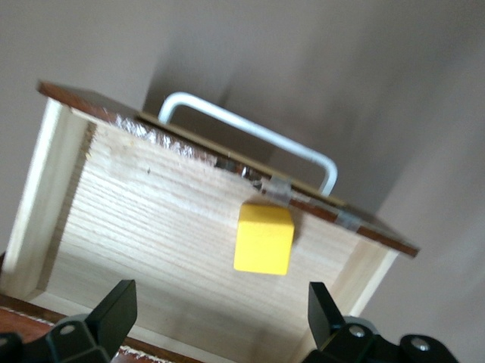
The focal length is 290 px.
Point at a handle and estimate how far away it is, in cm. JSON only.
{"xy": [179, 98], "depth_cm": 24.8}
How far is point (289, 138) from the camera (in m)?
0.40
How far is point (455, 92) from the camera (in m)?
0.37
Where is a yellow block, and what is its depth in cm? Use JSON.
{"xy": [265, 226], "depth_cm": 25.8}
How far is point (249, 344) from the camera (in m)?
0.35
